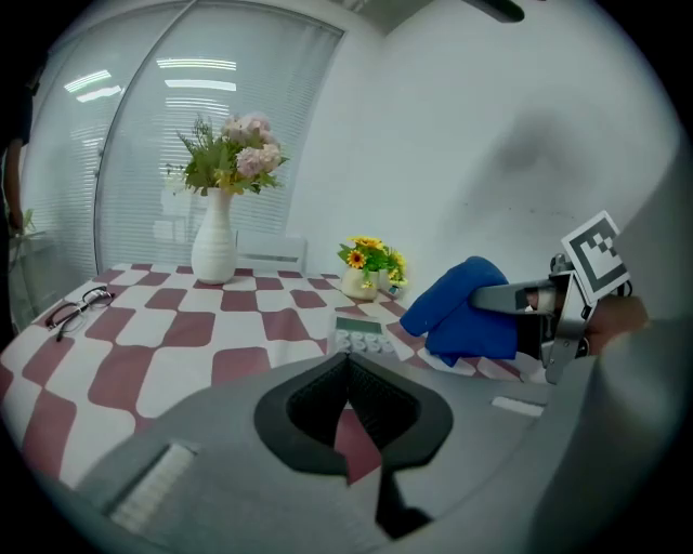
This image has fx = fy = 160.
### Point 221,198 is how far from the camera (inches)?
10.2 in

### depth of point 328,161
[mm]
754 mm

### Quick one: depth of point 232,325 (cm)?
20.2 cm

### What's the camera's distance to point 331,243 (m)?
0.898 m

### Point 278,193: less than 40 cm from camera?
no

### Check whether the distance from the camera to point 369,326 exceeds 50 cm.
no

